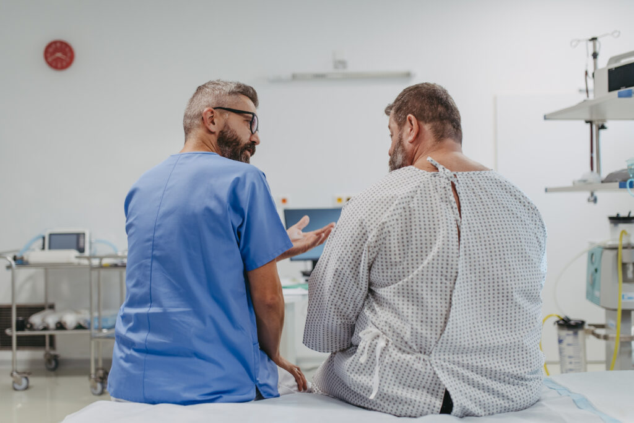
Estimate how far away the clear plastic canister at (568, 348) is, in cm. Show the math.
Opposite edges: (566, 316), (570, 372)
Real size ≈ 28.6 cm
Apparent size = √((570 − 566)² + (372 − 316)²) = 56 px
Focal length ≈ 510 px
Depth = focal length × real size ÷ apparent size = 510 × 28.6 ÷ 56 = 260.5 cm
